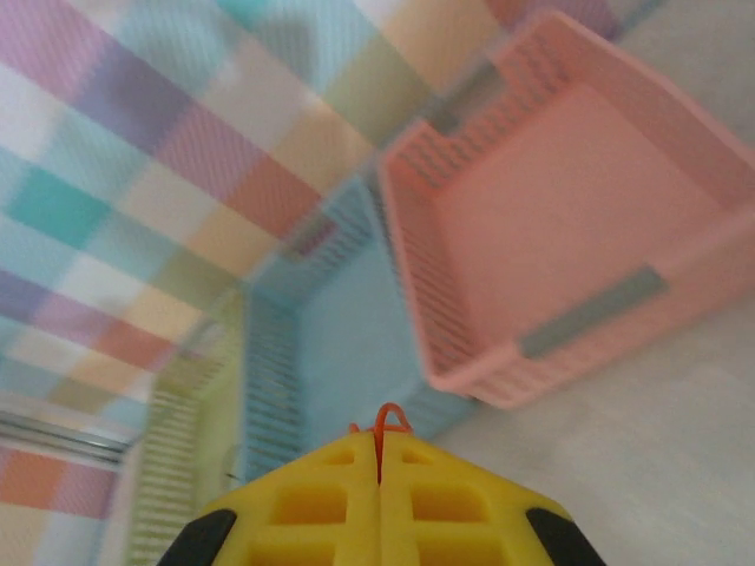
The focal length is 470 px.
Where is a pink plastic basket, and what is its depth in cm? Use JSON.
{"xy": [570, 206], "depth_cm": 38.4}
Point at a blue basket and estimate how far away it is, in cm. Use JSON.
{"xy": [332, 347], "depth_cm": 53.1}
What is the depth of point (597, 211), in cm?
36.4
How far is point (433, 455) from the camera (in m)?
0.08
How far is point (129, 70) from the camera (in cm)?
44.2
